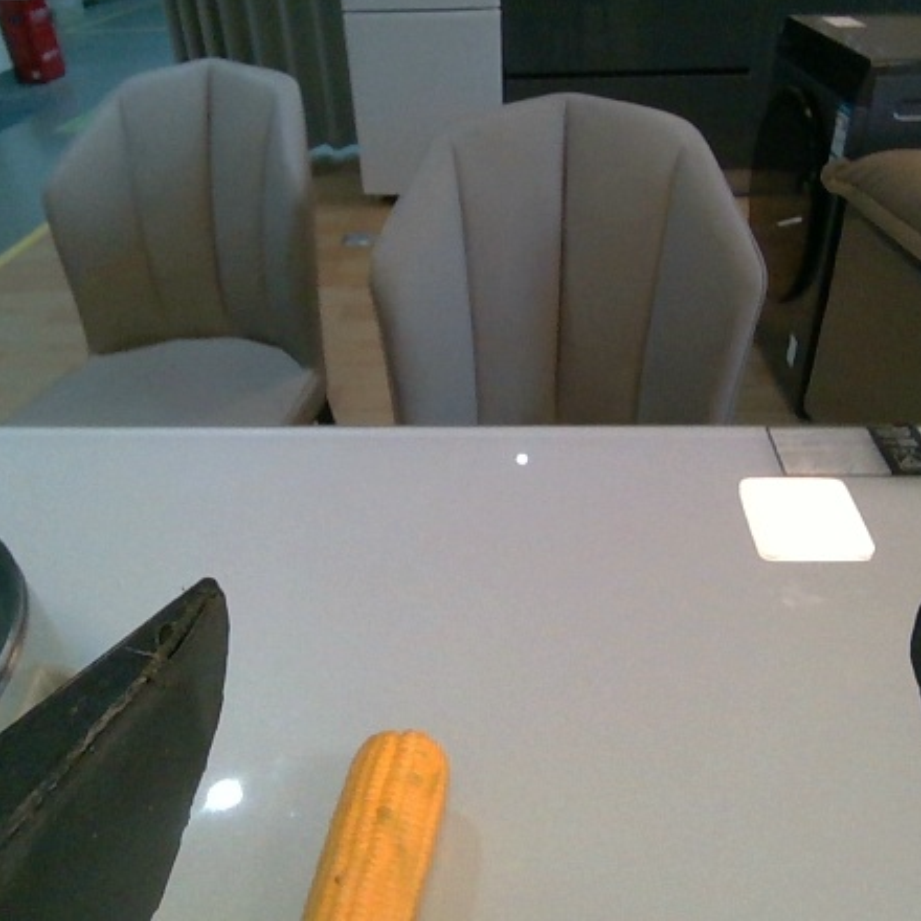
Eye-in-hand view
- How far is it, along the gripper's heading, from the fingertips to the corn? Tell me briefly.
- Close to 16.2cm.
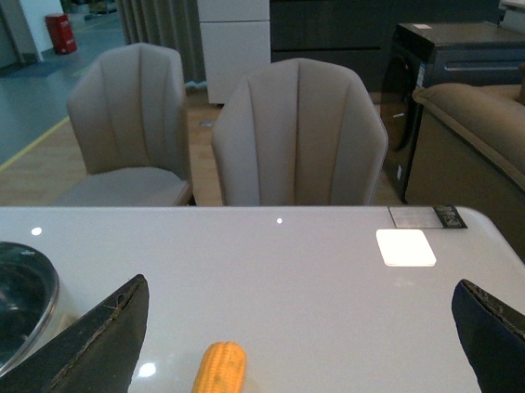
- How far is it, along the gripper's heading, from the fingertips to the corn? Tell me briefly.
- Close to 16.0cm.
